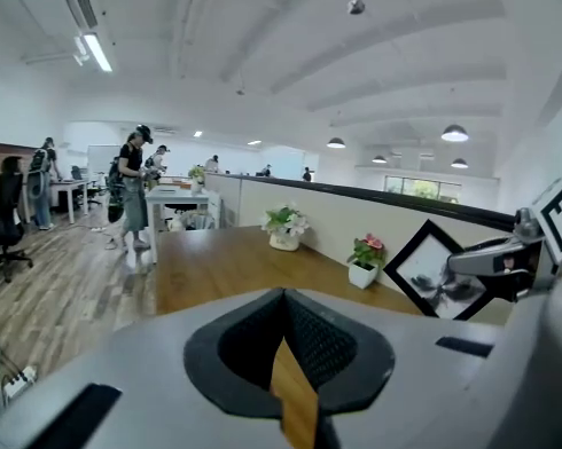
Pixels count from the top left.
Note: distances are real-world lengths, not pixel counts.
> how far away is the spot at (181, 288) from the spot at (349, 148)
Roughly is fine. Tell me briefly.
Best guess: 6.2 metres.
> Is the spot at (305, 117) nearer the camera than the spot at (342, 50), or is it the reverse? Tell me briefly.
That would be the spot at (342, 50).
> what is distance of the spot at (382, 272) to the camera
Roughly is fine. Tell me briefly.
0.5 metres from the camera.
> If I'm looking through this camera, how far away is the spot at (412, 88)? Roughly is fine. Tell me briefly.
That's 2.5 metres.
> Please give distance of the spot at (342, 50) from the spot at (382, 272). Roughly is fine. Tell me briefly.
It's about 3.8 metres.
